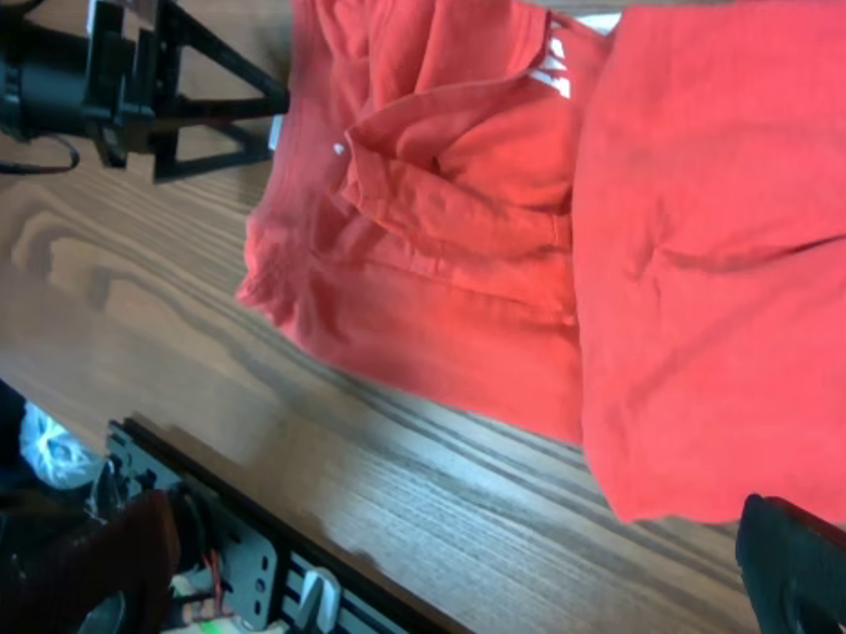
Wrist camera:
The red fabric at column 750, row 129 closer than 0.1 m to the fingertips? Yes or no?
No
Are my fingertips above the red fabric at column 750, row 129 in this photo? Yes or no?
No
